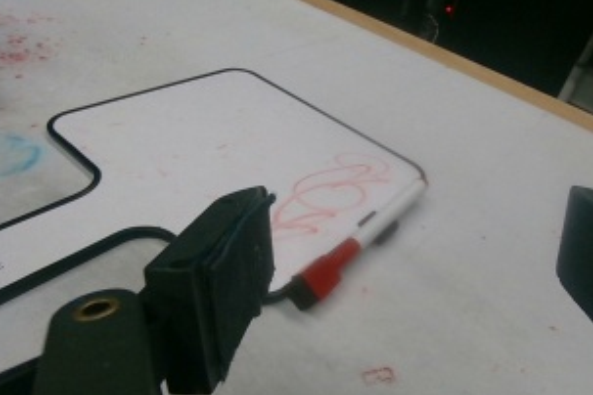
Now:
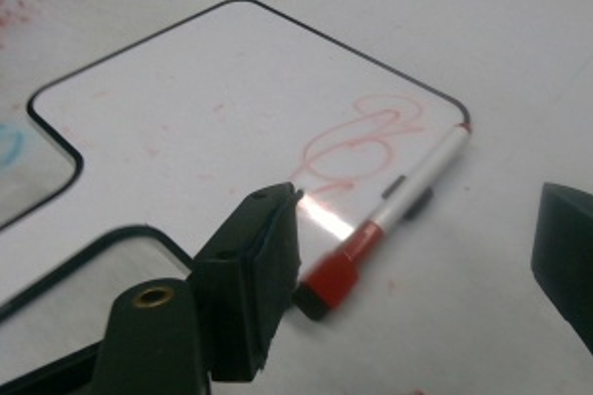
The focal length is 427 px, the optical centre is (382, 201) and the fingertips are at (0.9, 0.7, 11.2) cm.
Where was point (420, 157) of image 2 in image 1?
[387, 200]
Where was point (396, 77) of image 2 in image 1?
[368, 142]
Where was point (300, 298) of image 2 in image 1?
[292, 289]
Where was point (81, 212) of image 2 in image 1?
[98, 212]
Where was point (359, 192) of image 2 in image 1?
[339, 220]
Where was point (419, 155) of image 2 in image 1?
[387, 198]
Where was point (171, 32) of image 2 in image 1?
[178, 85]
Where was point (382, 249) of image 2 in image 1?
[357, 262]
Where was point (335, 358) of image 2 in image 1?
[320, 340]
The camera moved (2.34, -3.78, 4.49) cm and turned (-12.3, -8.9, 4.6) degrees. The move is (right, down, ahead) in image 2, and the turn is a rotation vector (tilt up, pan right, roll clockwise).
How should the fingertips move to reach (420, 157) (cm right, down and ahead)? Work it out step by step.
In image 1: (387, 200)
Lens distortion: small
With the camera's turn undone = (387, 200) rotated by (12.3, 8.9, -4.6) degrees = (451, 103)
Parallax in y = 103 - 157 = -54 px
Pixels from centre = 103 - 201 = -98 px
Depth = (focal length * move down - pixels from centre * move ahead) / parallax = (427 * (-3.78) - (-98) * 4.49) / (-54) = (-1614.06 - (-440.02)) / (-54) = -1174.04 / (-54) = 21.7 cm
Right of the camera = (x - centre x) * depth / focal length = (420 - 382) * 21.7 / 427 = 1.9 cm
Down from the camera = (y - centre y) * depth / focal length = (157 - 201) * 21.7 / 427 = -2.2 cm
From the fingertips = (right, down, depth) - fingertips = (1.9, -2.2, 21.7) - (0.9, 0.7, 11.2) = (1.0, -2.9, 10.5) cm
Between the fingers? no
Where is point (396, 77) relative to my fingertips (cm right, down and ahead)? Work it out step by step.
In image 1: (368, 142)
Lens distortion: small
With the camera's turn undone = (368, 142) rotated by (12.3, 8.9, -4.6) degrees = (427, 42)
Parallax in y = 42 - 77 = -35 px
Pixels from centre = 42 - 201 = -159 px
Depth = (focal length * move down - pixels from centre * move ahead) / parallax = (427 * (-3.78) - (-159) * 4.49) / (-35) = (-1614.06 - (-713.91)) / (-35) = -900.15 / (-35) = 25.7 cm
Right of the camera = (x - centre x) * depth / focal length = (396 - 382) * 25.7 / 427 = 0.8 cm
Down from the camera = (y - centre y) * depth / focal length = (77 - 201) * 25.7 / 427 = -7.5 cm
From the fingertips = (right, down, depth) - fingertips = (0.8, -7.5, 25.7) - (0.9, 0.7, 11.2) = (-0.1, -8.2, 14.5) cm
Between the fingers? no
